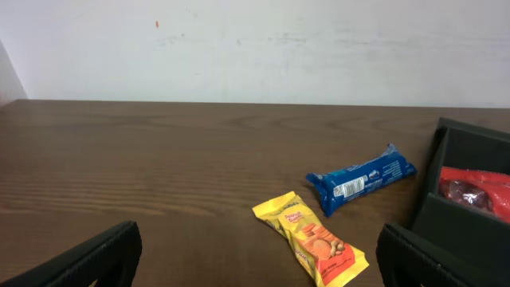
The horizontal offset in the image from the tool tip to the blue packet is 124 mm to the right.
The remaining forward travel before the fingers are even with the blue packet is 197 mm.
